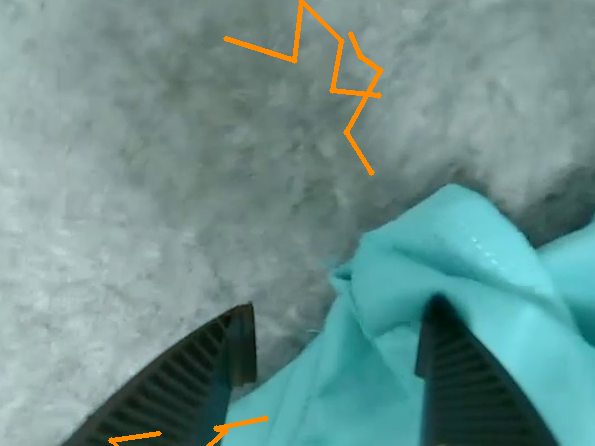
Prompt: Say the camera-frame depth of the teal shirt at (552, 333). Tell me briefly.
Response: Its depth is about 118 millimetres.

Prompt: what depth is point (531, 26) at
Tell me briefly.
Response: 130 millimetres or so.

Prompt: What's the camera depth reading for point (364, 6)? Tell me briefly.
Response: The camera is 132 millimetres from point (364, 6).

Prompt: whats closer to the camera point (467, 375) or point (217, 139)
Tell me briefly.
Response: I'd say point (467, 375).

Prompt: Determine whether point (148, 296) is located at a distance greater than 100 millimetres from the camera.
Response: Yes

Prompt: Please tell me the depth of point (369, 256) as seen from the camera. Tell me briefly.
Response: Depth: 128 millimetres.

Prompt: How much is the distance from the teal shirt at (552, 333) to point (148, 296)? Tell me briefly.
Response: About 110 millimetres apart.

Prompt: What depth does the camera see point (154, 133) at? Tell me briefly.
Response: It's roughly 142 millimetres from the lens.

